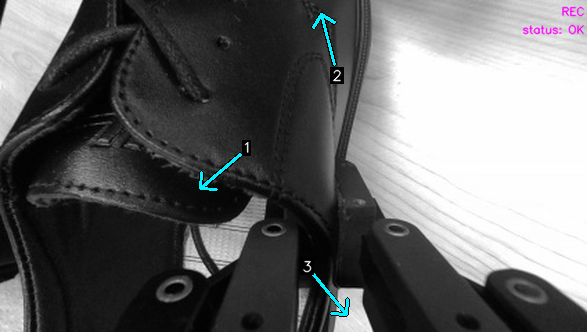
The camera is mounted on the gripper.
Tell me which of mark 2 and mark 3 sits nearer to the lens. mark 2
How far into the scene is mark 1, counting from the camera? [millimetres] approximately 72 mm
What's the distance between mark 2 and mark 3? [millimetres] approximately 181 mm
